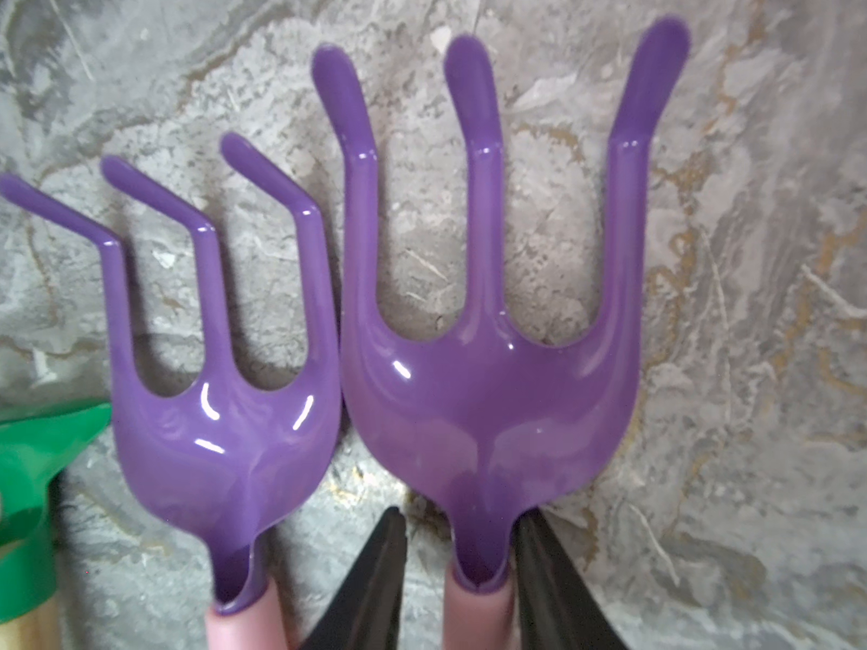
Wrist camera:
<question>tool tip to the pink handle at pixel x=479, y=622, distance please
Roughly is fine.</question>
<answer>About 2 cm</answer>
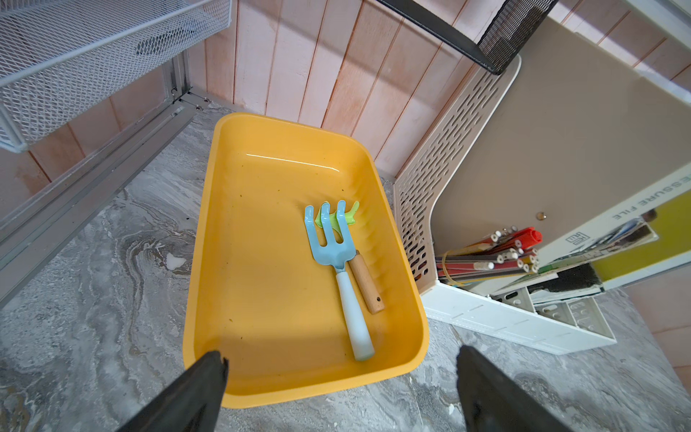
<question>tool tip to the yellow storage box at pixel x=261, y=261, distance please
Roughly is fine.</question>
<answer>About 25 cm</answer>
